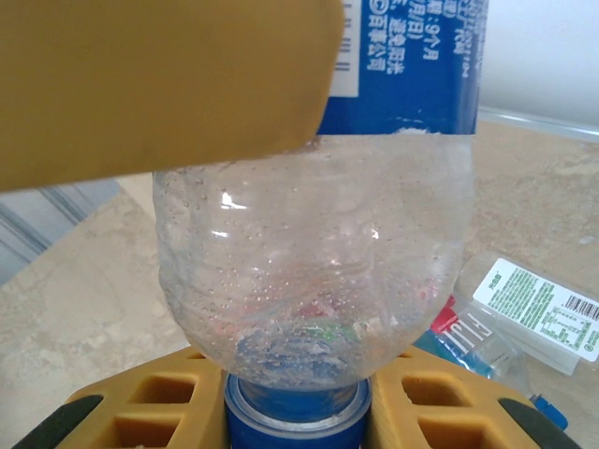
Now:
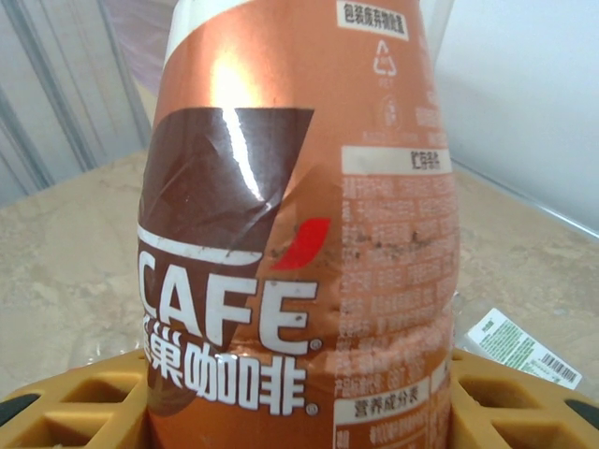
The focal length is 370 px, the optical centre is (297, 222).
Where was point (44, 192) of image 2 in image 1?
[39, 258]
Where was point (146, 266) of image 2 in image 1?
moved
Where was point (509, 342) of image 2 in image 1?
[523, 294]
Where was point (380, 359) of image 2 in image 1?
moved
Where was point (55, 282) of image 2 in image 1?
[59, 344]
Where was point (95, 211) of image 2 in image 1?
[87, 264]
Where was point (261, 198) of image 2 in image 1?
out of view
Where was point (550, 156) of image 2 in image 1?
[543, 64]
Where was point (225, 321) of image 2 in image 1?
out of view
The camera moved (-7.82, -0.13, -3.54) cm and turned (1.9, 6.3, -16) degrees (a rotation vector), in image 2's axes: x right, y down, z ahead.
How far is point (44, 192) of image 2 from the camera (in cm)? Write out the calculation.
Match in image 1: (39, 258)
Lens distortion: small
Corrected for the turn = (39, 258) rotated by (-1.9, -6.3, 16) degrees = (-28, 189)
Parallax in x = -28 − 44 = -72 px
Pixels from centre = -28 − 297 = -325 px
Depth = (focal length × move right − pixels from centre × move ahead) ÷ parallax = (370 × (-7.82) − (-325) × (-3.54)) ÷ (-72) = (-2893.4 − 1150.5) ÷ (-72) = -4043.9 ÷ (-72) = 56.2 cm
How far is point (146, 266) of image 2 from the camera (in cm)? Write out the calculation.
Match in image 1: it moved, so can't triangulate
Depth ≈ 6.0 cm
